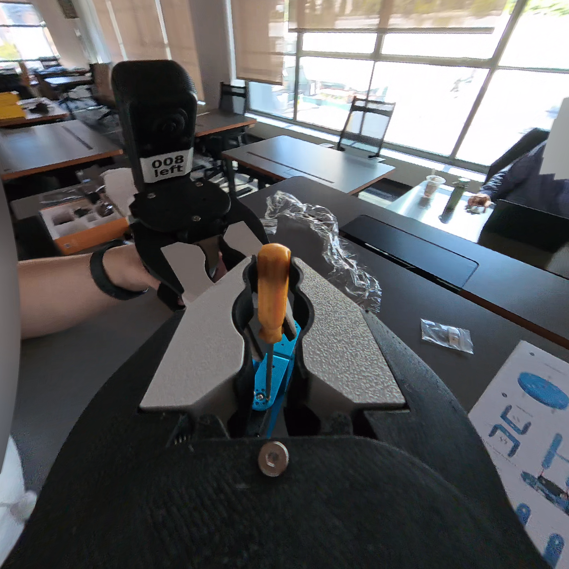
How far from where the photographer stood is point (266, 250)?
0.131 metres

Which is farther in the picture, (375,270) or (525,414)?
(375,270)

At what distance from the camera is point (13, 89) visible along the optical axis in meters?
3.539

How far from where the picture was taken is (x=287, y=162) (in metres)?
1.996

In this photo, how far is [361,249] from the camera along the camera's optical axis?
1.684 feet

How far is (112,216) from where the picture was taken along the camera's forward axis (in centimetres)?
118.8

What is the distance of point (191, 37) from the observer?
4.515 meters

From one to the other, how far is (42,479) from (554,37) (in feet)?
12.339

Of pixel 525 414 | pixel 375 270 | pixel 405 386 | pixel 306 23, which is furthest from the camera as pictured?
pixel 306 23

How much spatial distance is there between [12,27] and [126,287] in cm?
782.4

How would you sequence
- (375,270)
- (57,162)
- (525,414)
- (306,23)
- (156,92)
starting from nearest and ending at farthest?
(156,92), (525,414), (375,270), (57,162), (306,23)

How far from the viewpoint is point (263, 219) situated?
582mm

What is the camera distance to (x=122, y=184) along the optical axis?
4.445 ft

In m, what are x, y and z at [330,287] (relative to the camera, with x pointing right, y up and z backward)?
(0.020, -0.001, -0.109)

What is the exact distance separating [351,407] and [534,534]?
31.2 centimetres

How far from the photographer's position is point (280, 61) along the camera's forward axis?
367.9 centimetres

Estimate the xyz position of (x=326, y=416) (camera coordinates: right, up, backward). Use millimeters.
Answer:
(12, -37, -72)

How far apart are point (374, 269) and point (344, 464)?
45.2cm

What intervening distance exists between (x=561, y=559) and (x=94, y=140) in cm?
296.7

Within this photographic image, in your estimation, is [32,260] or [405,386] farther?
[32,260]

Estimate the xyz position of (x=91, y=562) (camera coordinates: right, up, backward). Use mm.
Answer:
(-29, -42, -38)

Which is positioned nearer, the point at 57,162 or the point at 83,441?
the point at 83,441

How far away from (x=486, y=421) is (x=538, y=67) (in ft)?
11.228
